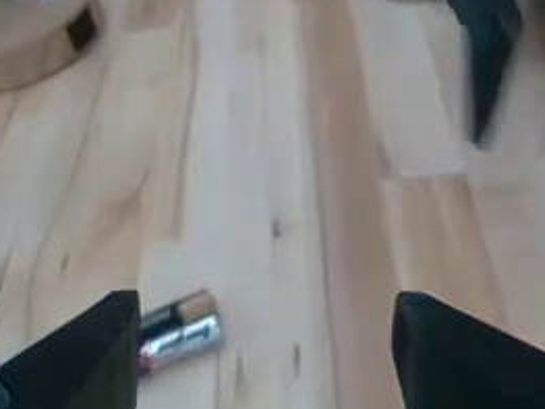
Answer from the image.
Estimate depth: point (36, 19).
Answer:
48.5 centimeters.
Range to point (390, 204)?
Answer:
36.2 centimeters.
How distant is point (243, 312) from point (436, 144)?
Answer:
15.0 centimeters.
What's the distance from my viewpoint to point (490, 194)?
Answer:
35.9 centimeters.
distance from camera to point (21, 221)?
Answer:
39.0 centimeters.
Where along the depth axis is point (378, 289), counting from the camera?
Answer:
32.7 centimeters.
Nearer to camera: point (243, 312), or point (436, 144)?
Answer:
Point (243, 312).
